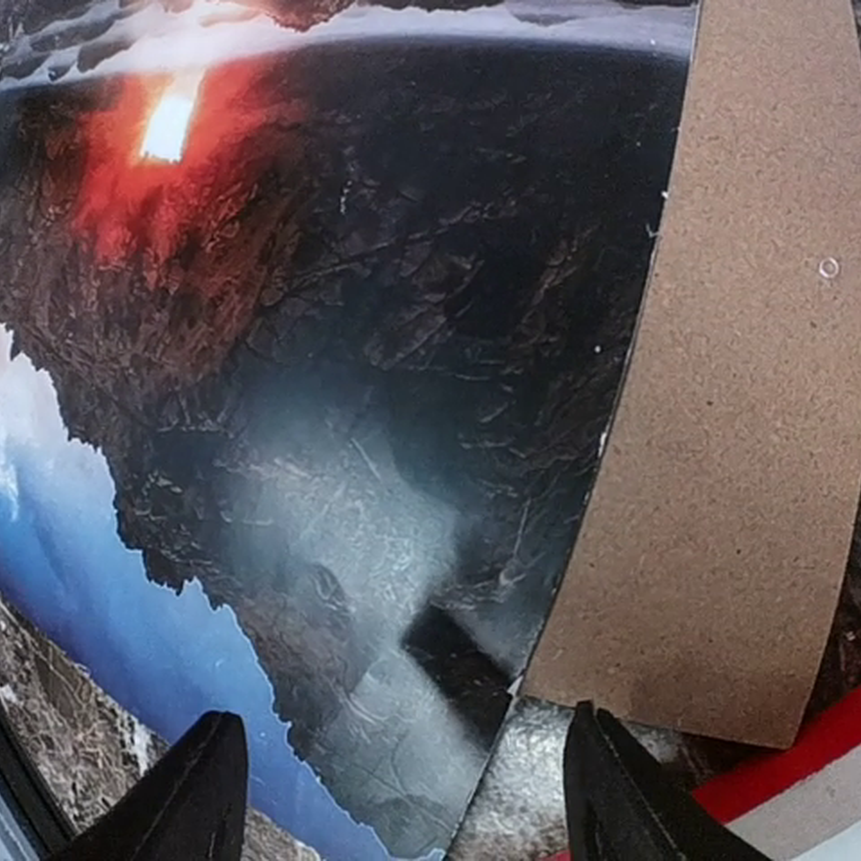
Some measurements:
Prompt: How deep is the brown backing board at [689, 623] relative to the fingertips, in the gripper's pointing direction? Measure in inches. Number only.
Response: 0.6

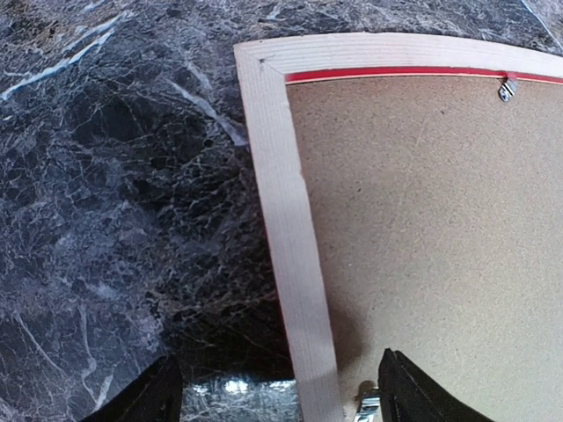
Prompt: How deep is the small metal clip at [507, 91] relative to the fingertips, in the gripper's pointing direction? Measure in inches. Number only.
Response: 2.8

